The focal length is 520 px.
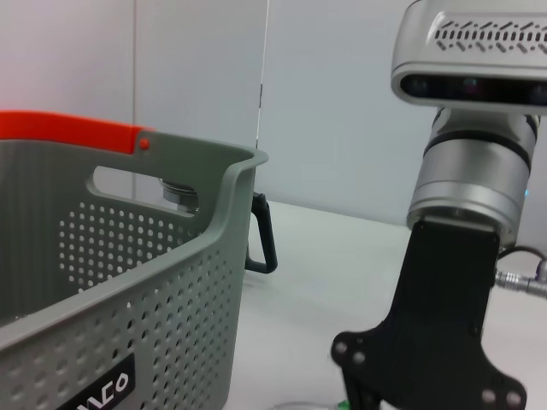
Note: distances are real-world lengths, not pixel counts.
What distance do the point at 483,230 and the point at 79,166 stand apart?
1.071ft

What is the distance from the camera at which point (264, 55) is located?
94.2 cm

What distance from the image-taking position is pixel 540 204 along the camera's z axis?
82.6 centimetres

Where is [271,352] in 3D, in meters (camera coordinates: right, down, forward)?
(0.003, 0.132, 0.476)

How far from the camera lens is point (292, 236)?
2.605 ft

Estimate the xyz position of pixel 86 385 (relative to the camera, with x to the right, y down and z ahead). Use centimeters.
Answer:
(-7.9, 7.7, 22.9)

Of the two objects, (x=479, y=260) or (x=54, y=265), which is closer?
(x=479, y=260)

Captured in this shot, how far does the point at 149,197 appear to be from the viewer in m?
0.674

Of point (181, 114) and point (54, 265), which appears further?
point (181, 114)

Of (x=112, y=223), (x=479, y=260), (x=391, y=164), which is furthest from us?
(x=391, y=164)

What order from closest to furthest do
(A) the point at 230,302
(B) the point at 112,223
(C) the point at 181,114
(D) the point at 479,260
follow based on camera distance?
(D) the point at 479,260 → (A) the point at 230,302 → (B) the point at 112,223 → (C) the point at 181,114

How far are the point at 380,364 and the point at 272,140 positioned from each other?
75.6 centimetres

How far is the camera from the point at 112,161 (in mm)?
432

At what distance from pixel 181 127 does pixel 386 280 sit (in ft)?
1.153

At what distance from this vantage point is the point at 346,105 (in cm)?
90.8

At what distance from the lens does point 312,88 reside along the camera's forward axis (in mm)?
925

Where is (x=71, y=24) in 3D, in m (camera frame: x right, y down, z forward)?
(-0.191, -0.180, 0.511)

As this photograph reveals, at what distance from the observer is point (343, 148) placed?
926 mm

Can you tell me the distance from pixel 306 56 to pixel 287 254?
15.27 inches

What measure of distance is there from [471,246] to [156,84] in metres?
0.499

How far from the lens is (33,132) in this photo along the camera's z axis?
445 mm

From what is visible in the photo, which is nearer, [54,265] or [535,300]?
[54,265]

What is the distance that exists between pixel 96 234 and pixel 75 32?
0.210 meters
